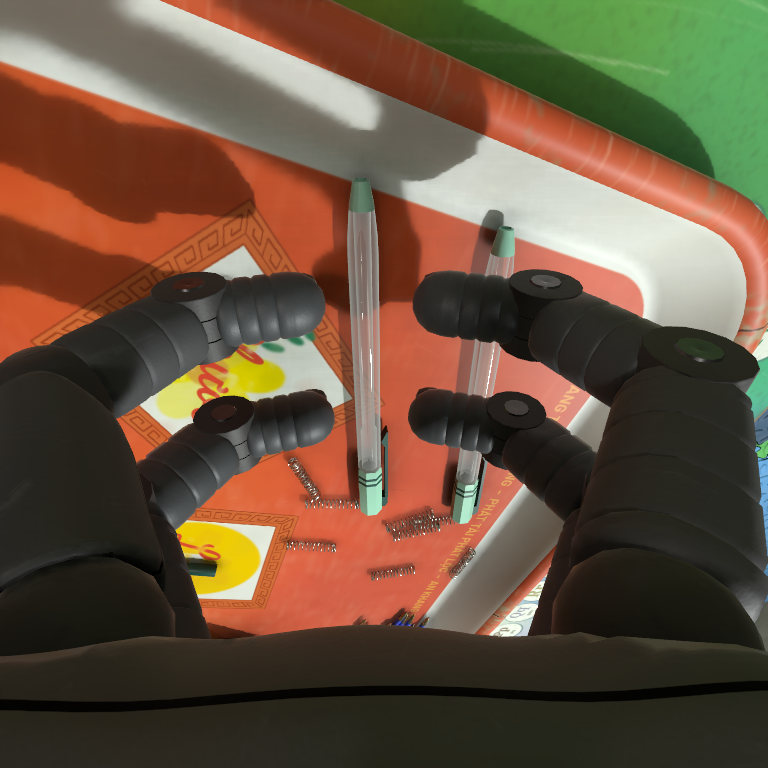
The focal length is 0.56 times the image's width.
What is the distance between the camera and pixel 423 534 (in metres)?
0.226

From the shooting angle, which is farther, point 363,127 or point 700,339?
point 363,127

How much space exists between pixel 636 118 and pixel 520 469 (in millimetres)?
103

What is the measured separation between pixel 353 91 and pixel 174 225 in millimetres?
60

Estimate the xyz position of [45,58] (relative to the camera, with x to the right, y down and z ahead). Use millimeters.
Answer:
(-74, -71, 97)

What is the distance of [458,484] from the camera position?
7.66 inches

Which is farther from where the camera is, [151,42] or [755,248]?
[755,248]

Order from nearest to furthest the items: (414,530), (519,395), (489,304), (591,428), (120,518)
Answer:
1. (120,518)
2. (489,304)
3. (519,395)
4. (591,428)
5. (414,530)

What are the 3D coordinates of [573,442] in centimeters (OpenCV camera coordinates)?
(4.7, 1.5, 11.1)

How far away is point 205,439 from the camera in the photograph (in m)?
0.112

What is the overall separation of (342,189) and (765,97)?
0.123 m

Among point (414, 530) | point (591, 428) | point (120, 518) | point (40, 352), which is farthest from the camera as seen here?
point (414, 530)

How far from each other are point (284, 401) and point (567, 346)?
2.95 inches

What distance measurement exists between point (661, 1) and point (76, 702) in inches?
6.56

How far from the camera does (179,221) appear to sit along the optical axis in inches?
4.75

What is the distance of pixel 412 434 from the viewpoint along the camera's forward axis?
0.597 ft

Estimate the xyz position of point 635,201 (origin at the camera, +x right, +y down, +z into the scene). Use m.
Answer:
(0.066, -0.048, 0.116)

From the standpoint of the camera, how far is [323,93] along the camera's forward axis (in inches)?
3.80

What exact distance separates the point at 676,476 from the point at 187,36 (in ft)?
0.372

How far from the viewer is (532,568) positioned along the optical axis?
0.225m

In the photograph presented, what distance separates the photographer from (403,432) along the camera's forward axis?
0.181m

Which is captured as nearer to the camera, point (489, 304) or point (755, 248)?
point (489, 304)

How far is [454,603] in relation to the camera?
0.265 metres
